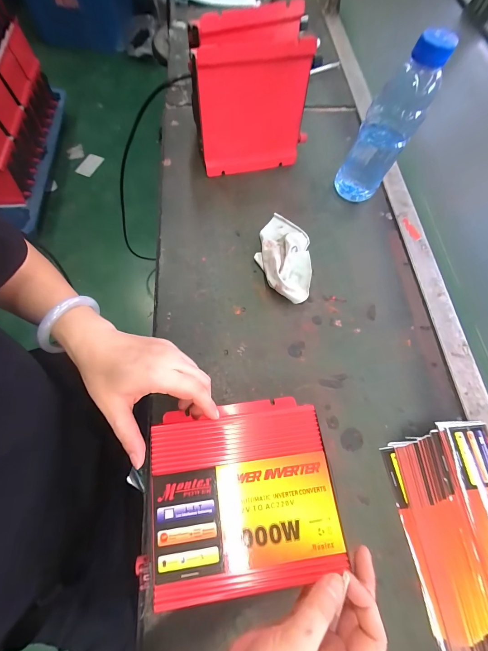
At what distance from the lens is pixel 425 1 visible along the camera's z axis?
87.9cm

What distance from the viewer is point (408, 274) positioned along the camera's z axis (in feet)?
1.445

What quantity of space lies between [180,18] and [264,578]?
0.999 m

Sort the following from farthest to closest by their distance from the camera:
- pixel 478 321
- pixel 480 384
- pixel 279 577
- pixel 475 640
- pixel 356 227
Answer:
pixel 478 321, pixel 356 227, pixel 480 384, pixel 475 640, pixel 279 577

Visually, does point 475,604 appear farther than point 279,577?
Yes

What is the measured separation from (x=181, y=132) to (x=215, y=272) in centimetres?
30.2

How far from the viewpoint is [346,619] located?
23.9 cm

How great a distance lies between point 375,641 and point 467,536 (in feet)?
0.526

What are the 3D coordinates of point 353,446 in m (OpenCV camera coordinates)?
(0.132, 0.146, 0.353)

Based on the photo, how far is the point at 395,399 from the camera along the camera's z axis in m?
0.372

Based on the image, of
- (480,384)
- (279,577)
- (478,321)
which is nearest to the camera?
(279,577)

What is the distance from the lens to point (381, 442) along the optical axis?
0.356m

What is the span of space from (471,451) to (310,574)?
22.6 cm

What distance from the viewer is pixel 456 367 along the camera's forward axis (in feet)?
1.298

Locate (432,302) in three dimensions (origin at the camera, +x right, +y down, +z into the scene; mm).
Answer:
(278, -36, 426)

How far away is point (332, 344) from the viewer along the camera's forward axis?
0.398m

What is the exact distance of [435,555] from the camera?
30.8 centimetres

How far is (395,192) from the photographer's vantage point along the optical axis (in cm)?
50.6

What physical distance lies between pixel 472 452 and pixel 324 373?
17.4 centimetres

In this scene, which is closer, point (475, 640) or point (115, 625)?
point (475, 640)

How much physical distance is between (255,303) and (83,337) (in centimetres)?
23.1

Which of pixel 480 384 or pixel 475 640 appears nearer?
pixel 475 640

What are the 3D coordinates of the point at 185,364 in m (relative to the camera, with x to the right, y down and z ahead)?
(-0.059, 0.038, 0.277)
